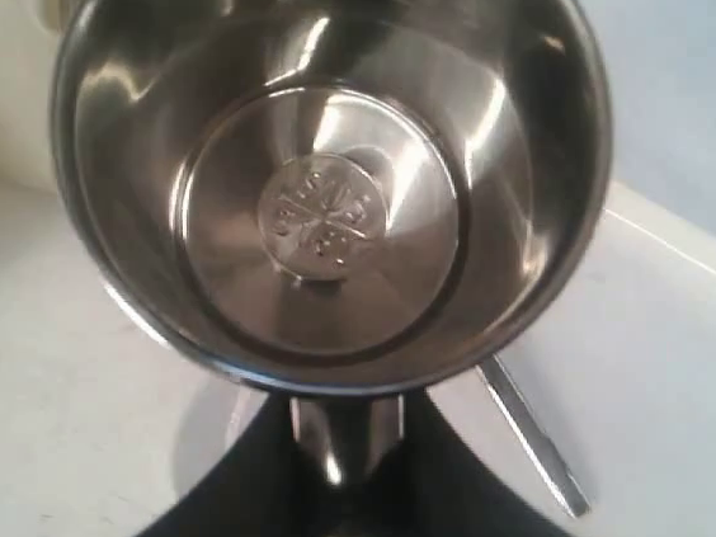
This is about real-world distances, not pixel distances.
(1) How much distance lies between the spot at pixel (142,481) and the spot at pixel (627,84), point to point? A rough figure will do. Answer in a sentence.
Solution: Measured in 3D, the distance from the spot at pixel (142,481) to the spot at pixel (627,84) is 0.32 meters.
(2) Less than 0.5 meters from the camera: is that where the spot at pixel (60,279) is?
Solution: yes
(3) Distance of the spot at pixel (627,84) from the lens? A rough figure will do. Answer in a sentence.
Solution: The camera sees the spot at pixel (627,84) at a depth of 0.36 meters.
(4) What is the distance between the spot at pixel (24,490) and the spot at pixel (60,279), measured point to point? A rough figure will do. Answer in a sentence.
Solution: The actual distance between the spot at pixel (24,490) and the spot at pixel (60,279) is close to 0.09 meters.
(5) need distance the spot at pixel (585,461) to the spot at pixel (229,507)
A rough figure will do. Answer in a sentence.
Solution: Measured point to point, the spot at pixel (585,461) and the spot at pixel (229,507) are 0.22 meters apart.
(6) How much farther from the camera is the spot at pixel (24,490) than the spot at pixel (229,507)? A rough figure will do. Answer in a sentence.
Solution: Taking the spot at pixel (229,507) as the reference, the spot at pixel (24,490) is farther away by 0.16 meters.
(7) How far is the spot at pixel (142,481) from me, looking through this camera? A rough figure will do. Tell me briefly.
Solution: The spot at pixel (142,481) sits 0.24 meters from the camera.
